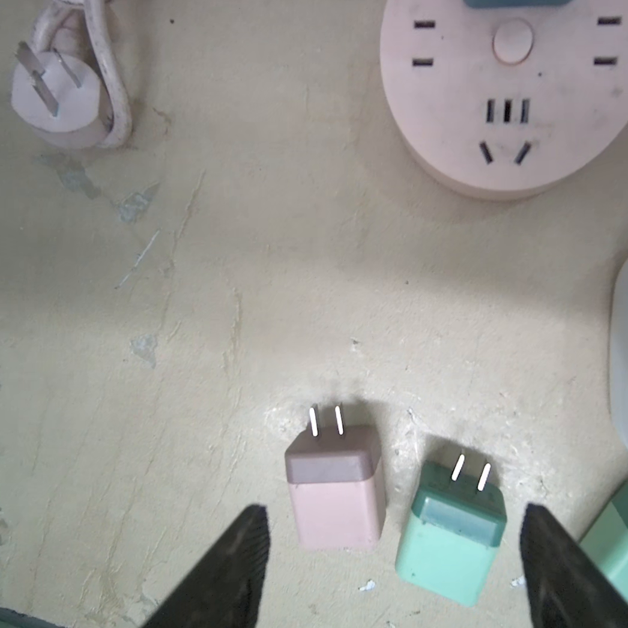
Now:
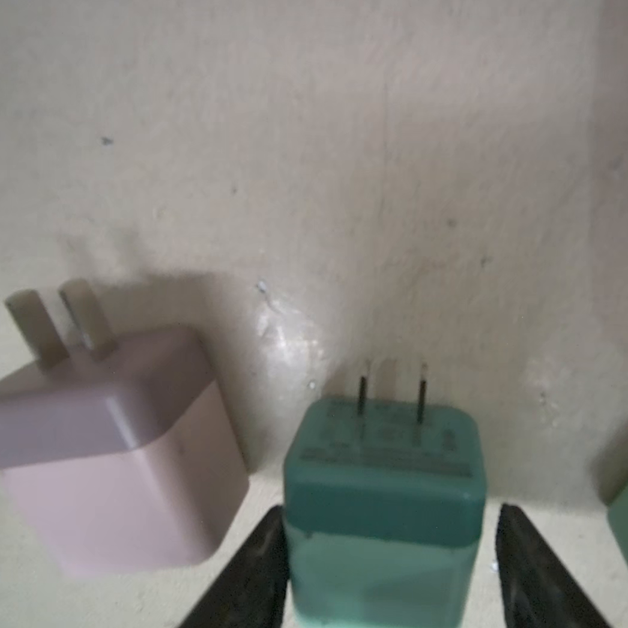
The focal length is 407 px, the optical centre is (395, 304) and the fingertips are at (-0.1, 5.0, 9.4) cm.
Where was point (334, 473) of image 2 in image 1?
[441, 496]
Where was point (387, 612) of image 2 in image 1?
[447, 575]
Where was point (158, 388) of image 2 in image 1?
[371, 454]
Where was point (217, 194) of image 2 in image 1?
[398, 369]
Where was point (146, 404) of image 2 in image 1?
[367, 461]
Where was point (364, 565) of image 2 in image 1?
[444, 545]
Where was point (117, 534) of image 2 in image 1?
[338, 524]
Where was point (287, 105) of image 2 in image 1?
[435, 339]
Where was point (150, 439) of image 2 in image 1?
[367, 477]
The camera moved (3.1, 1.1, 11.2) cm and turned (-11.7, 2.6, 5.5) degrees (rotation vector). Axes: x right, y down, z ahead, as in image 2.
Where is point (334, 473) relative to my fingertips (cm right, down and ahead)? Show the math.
In image 1: (441, 496)
Lens distortion: small
Without the rotation = (441, 496) rotated by (11.7, -2.6, -5.5) degrees = (433, 398)
Disparity in x = 433 - 334 = 99 px
Pixels from centre = 433 - 395 = 38 px
Depth = (focal length · move right - pixels from centre · move ahead) / disparity = (407 · 3.1 - 38 · 11.2) / 99 = (1261.7 - 425.6) / 99 = 836.1 / 99 = 8.4 cm
Right of the camera ≈ -1.3 cm
Down from the camera ≈ 3.3 cm
From the fingertips = (right, down, depth) - fingertips = (-1.3, 3.3, 8.4) - (-0.1, 5.0, 9.4) = (-1.2, -1.7, -1.0) cm
Would the fingertips close on that exact spot? no
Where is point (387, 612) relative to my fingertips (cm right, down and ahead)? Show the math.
In image 1: (447, 575)
Lens distortion: small
Without the rotation = (447, 575) rotated by (11.7, -2.6, -5.5) degrees = (443, 463)
Disparity in y = 463 - 612 = -149 px
Pixels from centre = 463 - 304 = 159 px
Depth = (focal length · move down - pixels from centre · move ahead) / disparity = (407 · 1.1 - 159 · 11.2) / (-149) = (447.7 - 1780.8) / (-149) = -1333.1 / (-149) = 8.9 cm
Right of the camera ≈ -0.2 cm
Down from the camera ≈ 6.3 cm
From the fingertips = (right, down, depth) - fingertips = (-0.2, 6.3, 8.9) - (-0.1, 5.0, 9.4) = (-0.1, 1.3, -0.5) cm
Would the fingertips close on that exact spot? yes
